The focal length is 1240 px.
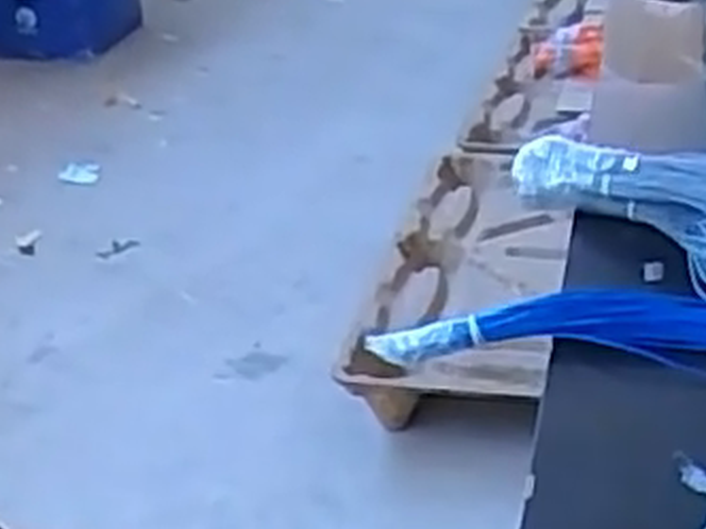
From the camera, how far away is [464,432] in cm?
199.9

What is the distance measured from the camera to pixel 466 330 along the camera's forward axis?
102.5 cm

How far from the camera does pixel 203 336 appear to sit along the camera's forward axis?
2.31 m

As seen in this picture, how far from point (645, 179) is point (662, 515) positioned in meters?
0.45

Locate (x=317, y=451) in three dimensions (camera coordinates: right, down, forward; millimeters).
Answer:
(-58, 312, 2053)

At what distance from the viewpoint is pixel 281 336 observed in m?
2.26

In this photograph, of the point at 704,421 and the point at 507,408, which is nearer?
the point at 704,421

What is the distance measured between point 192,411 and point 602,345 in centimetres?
126.2

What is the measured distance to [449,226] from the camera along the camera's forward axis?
251.4cm

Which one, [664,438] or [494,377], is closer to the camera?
[664,438]

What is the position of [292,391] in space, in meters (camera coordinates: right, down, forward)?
(-0.103, 0.221, 2.141)

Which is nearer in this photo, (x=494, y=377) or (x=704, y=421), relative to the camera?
(x=704, y=421)

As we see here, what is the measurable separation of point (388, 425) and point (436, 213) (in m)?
0.65

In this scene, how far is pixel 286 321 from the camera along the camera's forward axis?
234.1cm

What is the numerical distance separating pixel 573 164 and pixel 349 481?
3.048 ft

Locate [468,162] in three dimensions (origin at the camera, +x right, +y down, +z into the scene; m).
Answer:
(0.257, -0.222, 2.738)

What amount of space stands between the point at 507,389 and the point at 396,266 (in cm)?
52.6

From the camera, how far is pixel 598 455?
89.2cm

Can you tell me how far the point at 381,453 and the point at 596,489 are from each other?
3.841 feet

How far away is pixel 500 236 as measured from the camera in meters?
2.37

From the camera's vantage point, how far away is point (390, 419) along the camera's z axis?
203.1 cm
